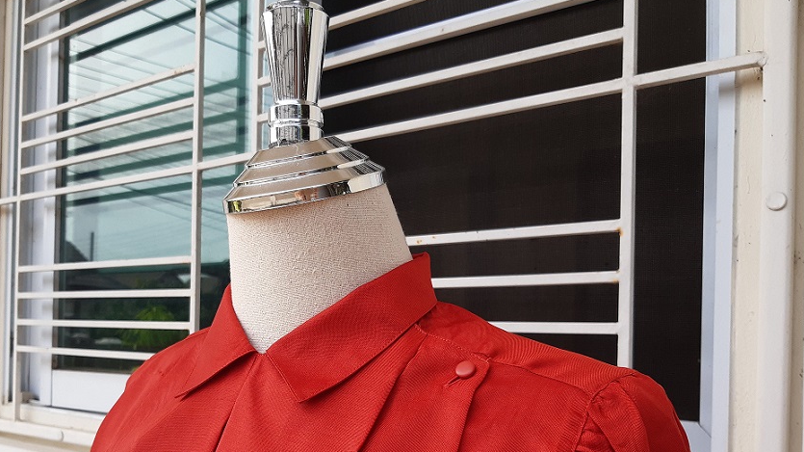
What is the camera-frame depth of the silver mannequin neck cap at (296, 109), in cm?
49.7
